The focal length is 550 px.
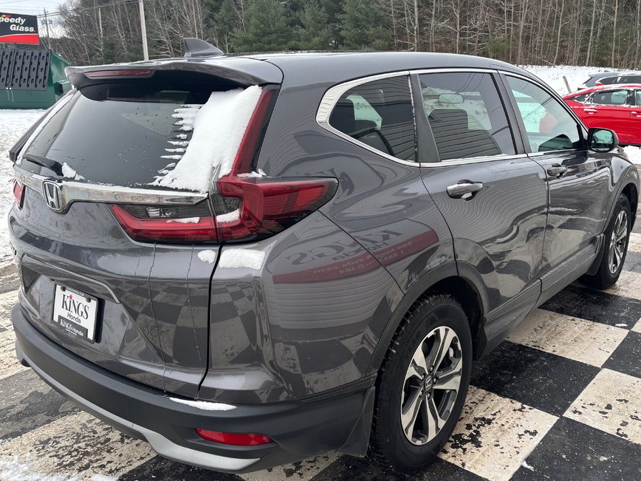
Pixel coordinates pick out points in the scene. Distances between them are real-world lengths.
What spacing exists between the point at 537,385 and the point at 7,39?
28204 millimetres

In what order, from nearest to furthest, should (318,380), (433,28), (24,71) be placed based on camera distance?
(318,380), (24,71), (433,28)

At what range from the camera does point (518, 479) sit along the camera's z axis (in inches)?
88.0

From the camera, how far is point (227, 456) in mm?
1726

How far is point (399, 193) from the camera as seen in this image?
2.03m

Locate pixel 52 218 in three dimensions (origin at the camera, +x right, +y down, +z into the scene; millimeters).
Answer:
(-979, -81, 2043)

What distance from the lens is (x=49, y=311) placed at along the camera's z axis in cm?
215

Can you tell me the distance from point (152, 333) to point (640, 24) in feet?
143

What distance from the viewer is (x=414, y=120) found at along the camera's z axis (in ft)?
7.37

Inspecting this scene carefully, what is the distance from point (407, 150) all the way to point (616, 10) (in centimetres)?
4211

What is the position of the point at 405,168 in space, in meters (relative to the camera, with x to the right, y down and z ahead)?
(0.33, -0.28, 2.11)

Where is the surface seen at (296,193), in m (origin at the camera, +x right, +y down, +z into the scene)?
(-0.07, -0.15, 1.71)

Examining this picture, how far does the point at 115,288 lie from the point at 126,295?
5 centimetres

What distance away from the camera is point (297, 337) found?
1.69m

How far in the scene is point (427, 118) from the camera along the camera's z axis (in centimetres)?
230

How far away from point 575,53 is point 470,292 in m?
42.5

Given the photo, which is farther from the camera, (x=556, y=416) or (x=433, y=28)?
(x=433, y=28)

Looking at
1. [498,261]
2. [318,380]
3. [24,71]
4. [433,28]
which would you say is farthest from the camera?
[433,28]

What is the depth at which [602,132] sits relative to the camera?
358cm

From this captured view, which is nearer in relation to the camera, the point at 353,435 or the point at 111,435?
the point at 353,435

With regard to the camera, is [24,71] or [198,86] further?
[24,71]

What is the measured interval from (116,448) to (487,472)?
164 centimetres

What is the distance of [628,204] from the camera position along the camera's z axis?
430 centimetres
